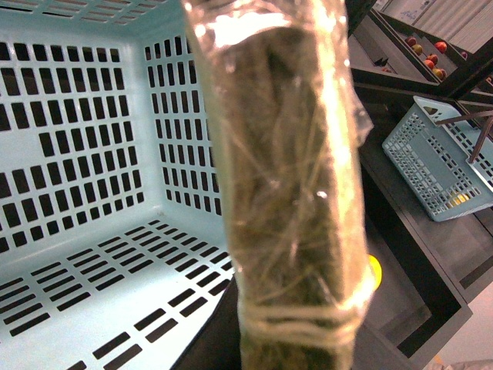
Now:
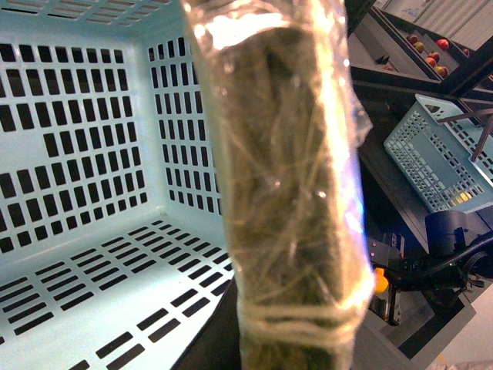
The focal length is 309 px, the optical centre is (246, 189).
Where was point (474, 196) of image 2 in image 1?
[472, 198]
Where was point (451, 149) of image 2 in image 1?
[448, 150]
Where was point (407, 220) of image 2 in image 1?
[405, 221]
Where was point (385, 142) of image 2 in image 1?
[383, 144]
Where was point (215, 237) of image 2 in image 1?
[212, 237]
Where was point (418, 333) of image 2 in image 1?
[416, 333]
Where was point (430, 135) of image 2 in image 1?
[428, 137]
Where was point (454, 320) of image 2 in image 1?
[451, 320]
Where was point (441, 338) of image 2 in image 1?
[438, 338]
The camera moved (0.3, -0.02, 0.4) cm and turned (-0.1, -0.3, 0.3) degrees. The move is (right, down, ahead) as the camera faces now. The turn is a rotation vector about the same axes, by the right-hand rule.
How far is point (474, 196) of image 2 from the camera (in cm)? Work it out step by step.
Match in image 1: (472, 198)
Lens distortion: small
Without the rotation = (472, 198) rotated by (0.1, 0.3, -0.3) degrees = (475, 196)
Disparity in x = 475 − 474 = 1 px, too small to triangulate
Estimated depth ≈ 86.8 cm
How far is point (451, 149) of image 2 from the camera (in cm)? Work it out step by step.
Match in image 1: (448, 150)
Lens distortion: small
Without the rotation = (448, 150) rotated by (0.1, 0.3, -0.3) degrees = (450, 148)
Disparity in x = 450 − 451 = -1 px, too small to triangulate
Estimated depth ≈ 89.9 cm
